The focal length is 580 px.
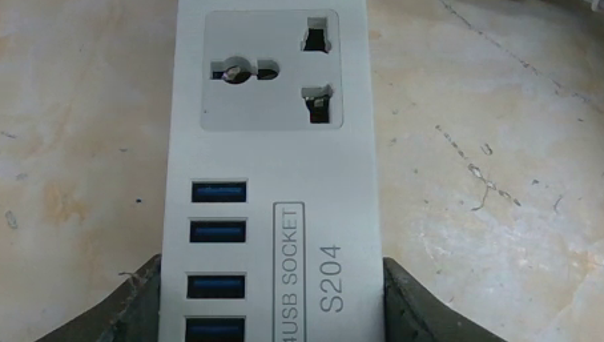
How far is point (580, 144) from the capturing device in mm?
170

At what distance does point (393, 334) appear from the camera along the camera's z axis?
0.386 ft

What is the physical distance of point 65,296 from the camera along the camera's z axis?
151 mm

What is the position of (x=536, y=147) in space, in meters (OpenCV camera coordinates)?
(0.067, -0.007, 0.169)

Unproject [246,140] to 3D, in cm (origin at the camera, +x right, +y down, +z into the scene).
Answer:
(-1.3, -0.7, 13.4)

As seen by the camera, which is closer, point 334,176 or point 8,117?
point 334,176

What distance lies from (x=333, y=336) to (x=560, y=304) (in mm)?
70

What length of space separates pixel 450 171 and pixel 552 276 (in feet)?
0.128

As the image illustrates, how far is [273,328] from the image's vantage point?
11.9 cm

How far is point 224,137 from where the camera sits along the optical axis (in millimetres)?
135

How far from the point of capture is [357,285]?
0.122 metres

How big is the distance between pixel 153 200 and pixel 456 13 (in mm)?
110

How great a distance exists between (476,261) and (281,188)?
62 millimetres

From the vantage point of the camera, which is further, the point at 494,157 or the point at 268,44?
the point at 494,157

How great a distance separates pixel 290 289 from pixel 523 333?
0.068 meters

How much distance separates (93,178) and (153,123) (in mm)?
24

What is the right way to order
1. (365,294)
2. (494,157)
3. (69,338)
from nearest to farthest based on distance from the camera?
(69,338), (365,294), (494,157)

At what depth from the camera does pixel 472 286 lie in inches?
6.05

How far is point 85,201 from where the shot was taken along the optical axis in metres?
0.161

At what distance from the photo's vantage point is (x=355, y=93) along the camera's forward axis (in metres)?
0.139

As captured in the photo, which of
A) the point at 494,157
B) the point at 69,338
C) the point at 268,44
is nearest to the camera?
the point at 69,338

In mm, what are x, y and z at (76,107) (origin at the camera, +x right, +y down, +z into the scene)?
(-69, -19, 172)

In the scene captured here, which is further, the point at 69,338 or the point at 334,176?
the point at 334,176
